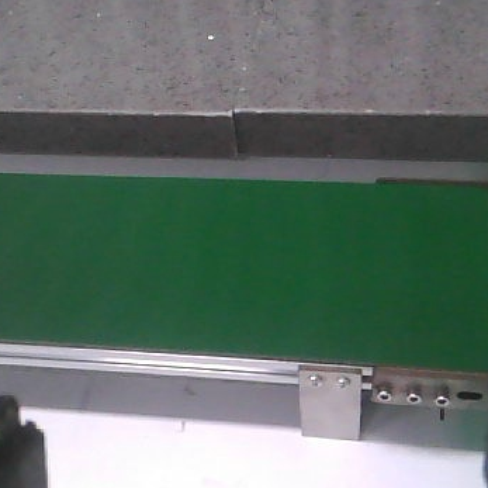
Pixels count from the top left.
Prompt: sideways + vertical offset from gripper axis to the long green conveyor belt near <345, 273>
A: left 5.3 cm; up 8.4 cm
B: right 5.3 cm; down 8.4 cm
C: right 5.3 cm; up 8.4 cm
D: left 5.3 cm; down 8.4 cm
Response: B

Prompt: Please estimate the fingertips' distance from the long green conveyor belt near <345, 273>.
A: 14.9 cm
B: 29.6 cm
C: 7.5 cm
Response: B

